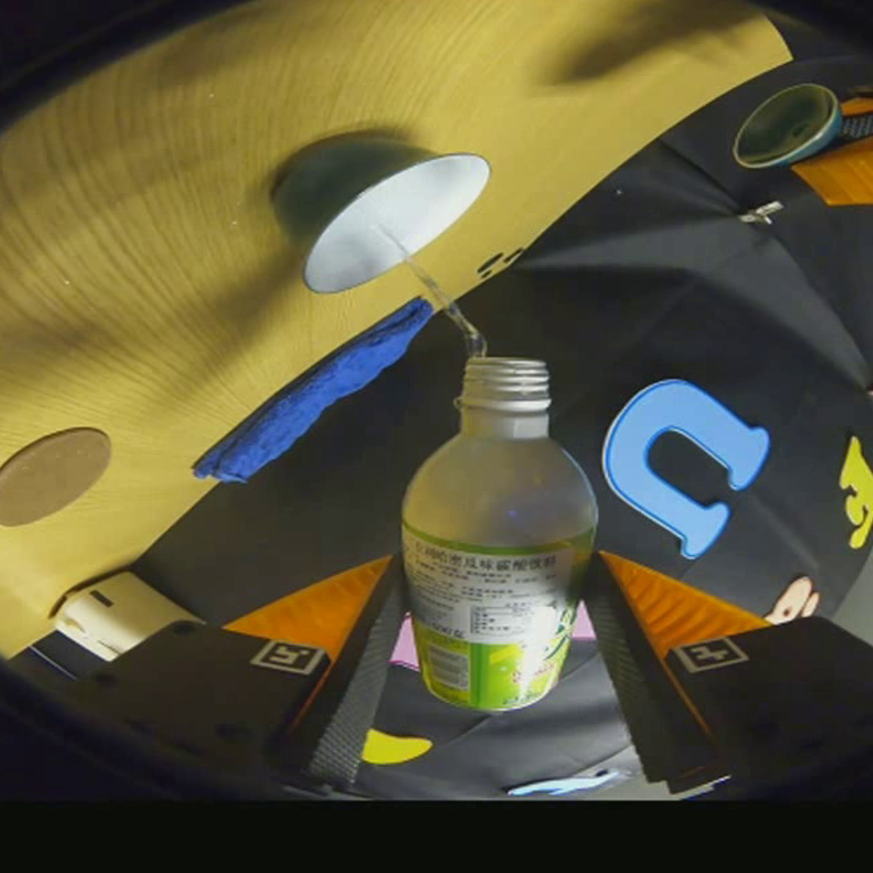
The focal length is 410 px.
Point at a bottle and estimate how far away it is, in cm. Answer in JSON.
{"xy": [501, 509], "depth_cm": 11.0}
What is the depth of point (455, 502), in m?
0.113
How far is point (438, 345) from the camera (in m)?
0.627
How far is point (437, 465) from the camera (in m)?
0.123
